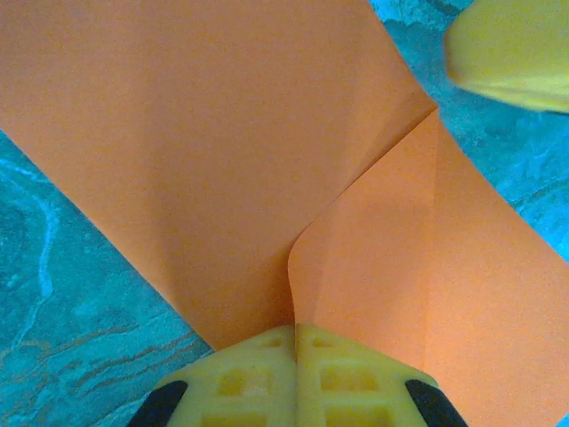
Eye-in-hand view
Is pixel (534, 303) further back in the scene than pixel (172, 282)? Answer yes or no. yes
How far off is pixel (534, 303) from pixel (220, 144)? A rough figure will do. 13 centimetres
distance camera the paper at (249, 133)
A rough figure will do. 9 centimetres
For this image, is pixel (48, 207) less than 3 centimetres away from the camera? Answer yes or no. no
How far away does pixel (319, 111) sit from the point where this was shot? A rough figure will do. 10 centimetres
